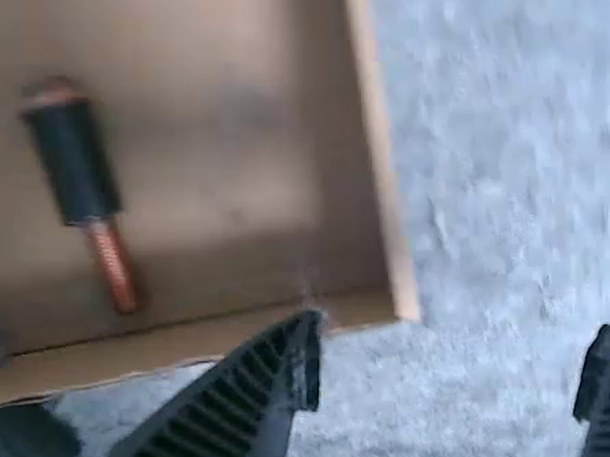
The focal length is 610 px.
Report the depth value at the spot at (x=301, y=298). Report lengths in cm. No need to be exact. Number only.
21

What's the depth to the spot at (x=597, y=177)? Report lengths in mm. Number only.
192

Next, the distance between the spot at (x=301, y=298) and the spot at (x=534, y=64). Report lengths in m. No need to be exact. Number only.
0.11

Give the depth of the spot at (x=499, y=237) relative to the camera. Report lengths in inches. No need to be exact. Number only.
8

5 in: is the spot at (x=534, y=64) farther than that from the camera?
yes

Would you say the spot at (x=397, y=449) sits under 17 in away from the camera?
yes

